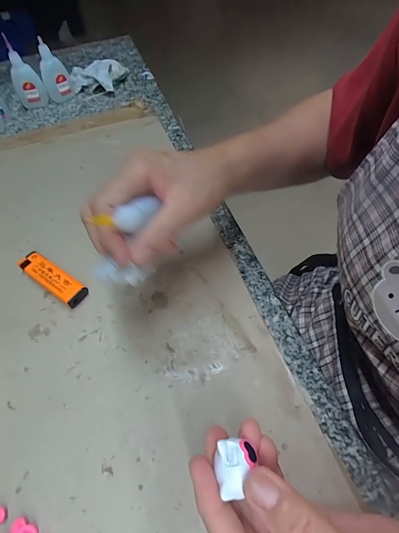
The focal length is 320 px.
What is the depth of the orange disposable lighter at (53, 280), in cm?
31.2
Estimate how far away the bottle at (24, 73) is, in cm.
50.5
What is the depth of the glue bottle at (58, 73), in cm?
51.0
